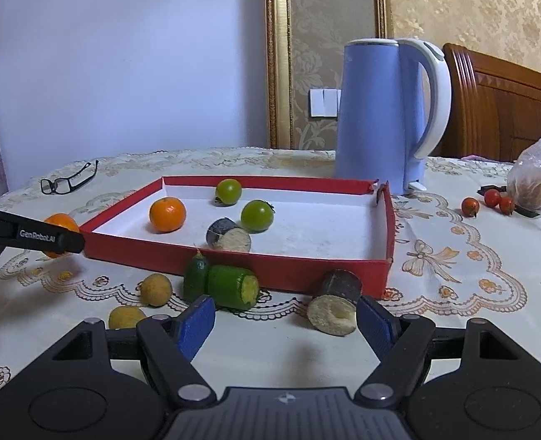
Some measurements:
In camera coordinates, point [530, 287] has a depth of 209 mm.
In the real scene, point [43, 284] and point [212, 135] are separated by 874 mm, point to point.
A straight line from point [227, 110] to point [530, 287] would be 998 mm long.
